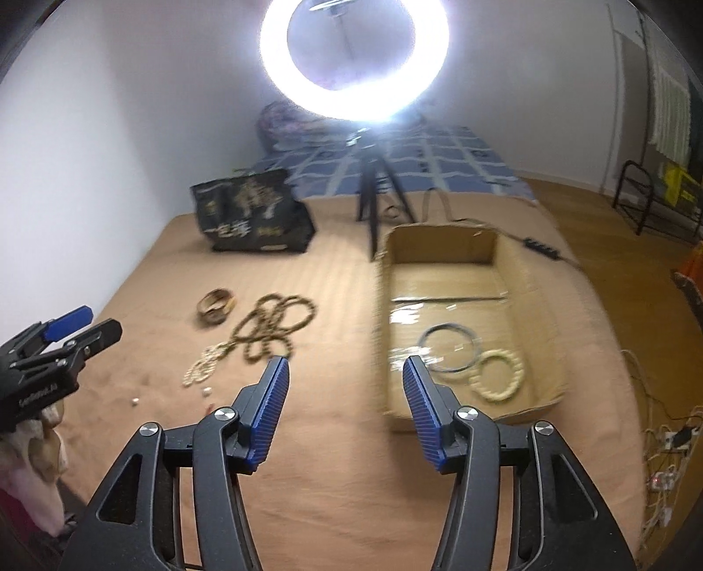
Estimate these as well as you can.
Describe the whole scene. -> Dark gripper fingers with blue pads reach over a surface covered in a peach-colored cloth, where beaded strands, a dark bag and an open box with two rings inside are laid out. A lit ring light on a tripod stands toward the back, in front of a blue patterned bed. The room has pale walls and a wood-look floor on the right.
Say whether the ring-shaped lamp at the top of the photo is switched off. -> No, the ring-shaped lamp is glowing brightly.
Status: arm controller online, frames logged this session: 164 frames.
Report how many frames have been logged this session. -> The session has logged 164 frames.
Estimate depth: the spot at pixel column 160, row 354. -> 33.4 cm.
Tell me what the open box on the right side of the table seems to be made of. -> The open box seems to be made of brown cardboard.
